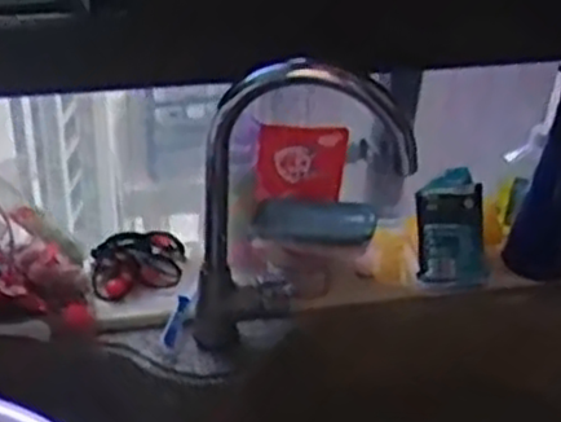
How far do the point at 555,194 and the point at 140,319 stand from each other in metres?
0.52

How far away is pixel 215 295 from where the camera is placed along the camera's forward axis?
39.13 inches

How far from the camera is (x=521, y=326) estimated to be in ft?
3.58

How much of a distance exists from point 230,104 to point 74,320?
0.29 meters

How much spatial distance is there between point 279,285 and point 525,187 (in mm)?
357

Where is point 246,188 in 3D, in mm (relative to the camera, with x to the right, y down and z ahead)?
(-41, -26, 1076)

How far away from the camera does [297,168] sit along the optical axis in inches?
42.84

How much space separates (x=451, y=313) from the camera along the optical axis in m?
1.10

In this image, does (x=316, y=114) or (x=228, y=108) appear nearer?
(x=228, y=108)

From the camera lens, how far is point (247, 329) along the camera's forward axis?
1.02 metres

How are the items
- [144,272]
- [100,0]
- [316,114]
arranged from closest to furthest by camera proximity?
[100,0] < [144,272] < [316,114]

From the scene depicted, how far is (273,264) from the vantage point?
3.490 ft

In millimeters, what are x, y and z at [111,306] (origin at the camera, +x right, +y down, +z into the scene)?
(-195, 109, 1039)

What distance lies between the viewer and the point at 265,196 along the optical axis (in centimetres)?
108.4

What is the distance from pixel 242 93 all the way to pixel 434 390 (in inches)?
18.53

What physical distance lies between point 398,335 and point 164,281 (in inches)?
11.36

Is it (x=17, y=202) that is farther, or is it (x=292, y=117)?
(x=292, y=117)

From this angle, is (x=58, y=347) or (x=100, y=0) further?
(x=58, y=347)

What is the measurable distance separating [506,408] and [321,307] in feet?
0.90

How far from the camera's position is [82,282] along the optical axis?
1.03 meters

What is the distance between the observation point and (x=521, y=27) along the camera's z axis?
104.3 centimetres

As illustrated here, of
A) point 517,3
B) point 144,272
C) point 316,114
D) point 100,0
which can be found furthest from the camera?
point 316,114

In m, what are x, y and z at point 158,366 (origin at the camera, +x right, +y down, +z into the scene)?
(-0.135, 0.172, 0.994)
